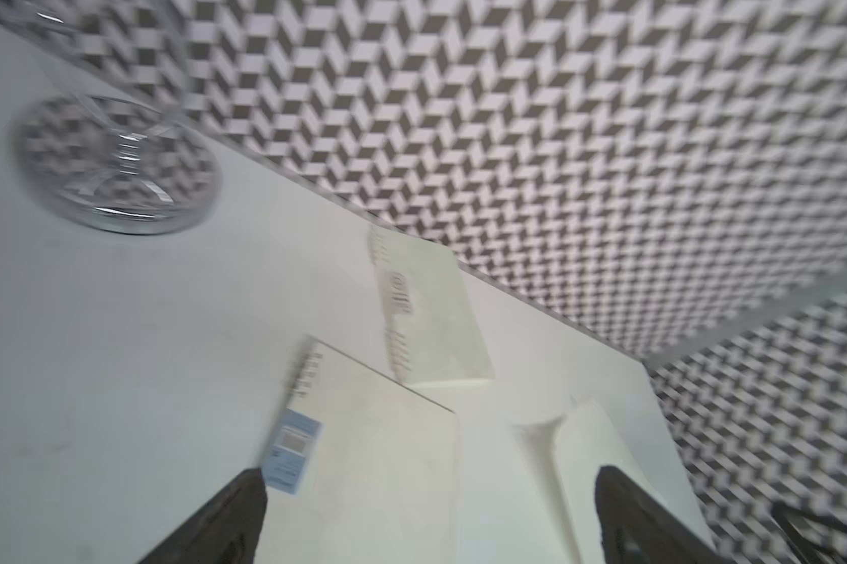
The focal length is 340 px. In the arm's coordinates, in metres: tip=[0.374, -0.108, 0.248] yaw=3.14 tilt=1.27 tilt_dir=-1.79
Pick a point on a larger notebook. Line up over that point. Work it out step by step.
Larger notebook: pixel (361, 457)
Going straight down, the gripper lands at: (222, 548)
Gap right in the picture ~ 0.102 m
Gap up in the picture ~ 0.069 m
Picture right, in the arm's axes = (cos(yaw), sin(yaw)) = (cos(3.14), sin(3.14)) = (-1.000, 0.002)
Picture up, in the arm's axes = (-sin(yaw), cos(yaw)) = (-0.002, -1.000)
Move = gap right * picture right + gap up * picture up = 0.102 * (-1.000, 0.002) + 0.069 * (-0.002, -1.000) = (-0.102, -0.069) m
Goal = tip + move = (0.374, -0.108) + (-0.102, -0.069) = (0.272, -0.177) m
Distance to move = sqrt((-0.102)**2 + (-0.069)**2) = 0.123 m
Already lined up (within 0.02 m)? 0.123 >= 0.02, so no
